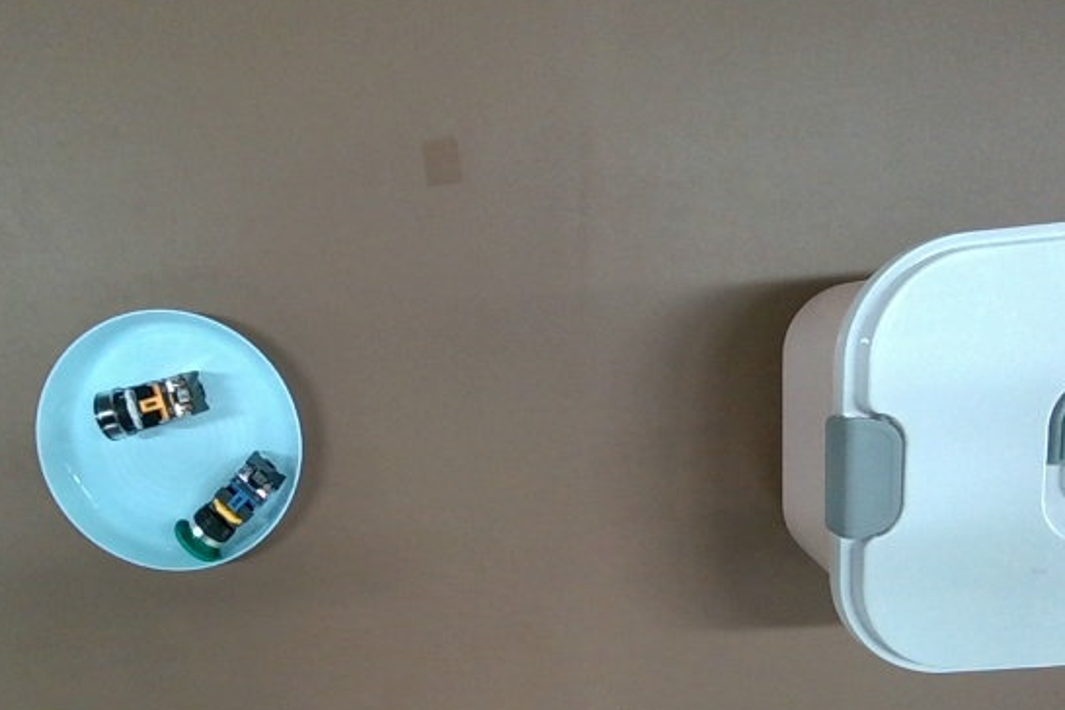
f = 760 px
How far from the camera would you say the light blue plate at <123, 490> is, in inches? 21 inches
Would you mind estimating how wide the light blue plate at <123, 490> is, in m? 0.18 meters
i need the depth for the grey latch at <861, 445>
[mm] 386 millimeters
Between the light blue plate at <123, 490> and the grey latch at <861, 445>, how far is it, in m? 0.47 meters
